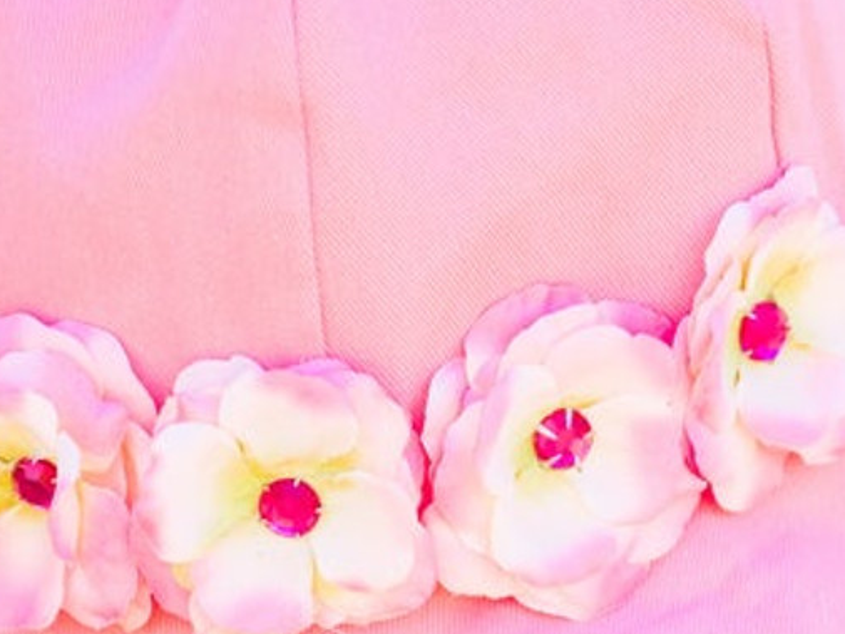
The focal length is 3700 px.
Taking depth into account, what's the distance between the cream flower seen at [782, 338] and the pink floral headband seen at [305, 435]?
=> approximately 79 millimetres
